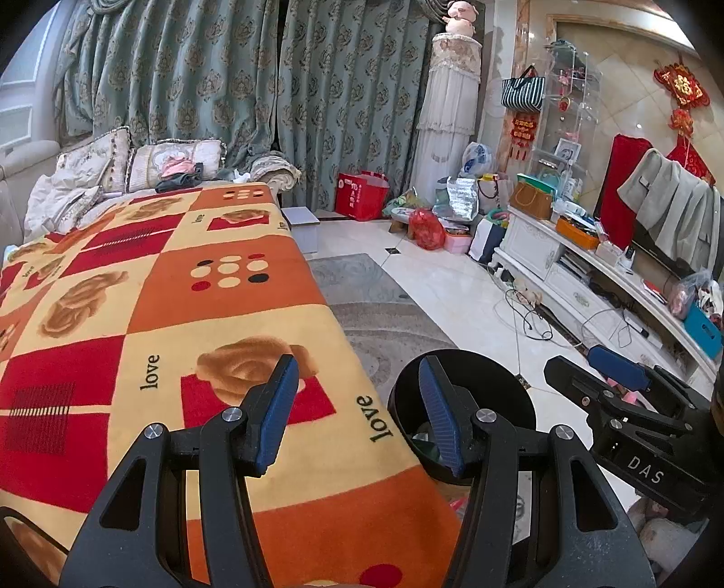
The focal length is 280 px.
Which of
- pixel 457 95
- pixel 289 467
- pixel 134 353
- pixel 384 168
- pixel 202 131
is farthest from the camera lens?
pixel 384 168

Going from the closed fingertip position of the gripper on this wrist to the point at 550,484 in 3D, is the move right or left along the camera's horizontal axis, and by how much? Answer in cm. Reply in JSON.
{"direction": "right", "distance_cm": 5.1}

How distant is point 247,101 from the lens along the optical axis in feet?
4.808

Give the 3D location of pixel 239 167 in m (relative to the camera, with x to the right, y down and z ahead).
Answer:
(-0.726, -0.787, 1.468)

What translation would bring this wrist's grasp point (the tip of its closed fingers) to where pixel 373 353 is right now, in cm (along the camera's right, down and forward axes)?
(5.6, 17.8, 88.6)

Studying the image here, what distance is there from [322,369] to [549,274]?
1582mm

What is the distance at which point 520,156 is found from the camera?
1.660 m

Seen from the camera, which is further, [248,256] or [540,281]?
[540,281]

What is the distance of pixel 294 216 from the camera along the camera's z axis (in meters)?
1.546

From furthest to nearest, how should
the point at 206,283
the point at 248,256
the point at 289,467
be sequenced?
the point at 248,256
the point at 206,283
the point at 289,467

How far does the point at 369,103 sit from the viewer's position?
1889 millimetres

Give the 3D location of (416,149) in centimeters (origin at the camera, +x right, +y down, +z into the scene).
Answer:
(50.5, -128.9, 217.5)

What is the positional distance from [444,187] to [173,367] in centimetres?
210.4

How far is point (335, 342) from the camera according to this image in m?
0.358

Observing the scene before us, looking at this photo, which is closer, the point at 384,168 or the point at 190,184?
the point at 190,184

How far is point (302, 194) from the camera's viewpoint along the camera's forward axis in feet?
6.809

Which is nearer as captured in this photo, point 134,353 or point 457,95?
point 134,353

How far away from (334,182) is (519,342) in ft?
5.898

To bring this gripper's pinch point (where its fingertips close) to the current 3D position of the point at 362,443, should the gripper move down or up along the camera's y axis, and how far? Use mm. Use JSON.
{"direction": "down", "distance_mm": 108}

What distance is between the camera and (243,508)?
46 millimetres

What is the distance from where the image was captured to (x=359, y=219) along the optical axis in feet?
7.093

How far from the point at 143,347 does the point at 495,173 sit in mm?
2290

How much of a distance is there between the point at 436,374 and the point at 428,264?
1649mm

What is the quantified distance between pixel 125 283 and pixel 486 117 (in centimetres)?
262.2

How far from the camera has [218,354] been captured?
1.014 ft

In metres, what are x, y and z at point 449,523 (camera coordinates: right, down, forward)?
(0.081, 0.204, 0.178)

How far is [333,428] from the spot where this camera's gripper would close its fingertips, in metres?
0.160
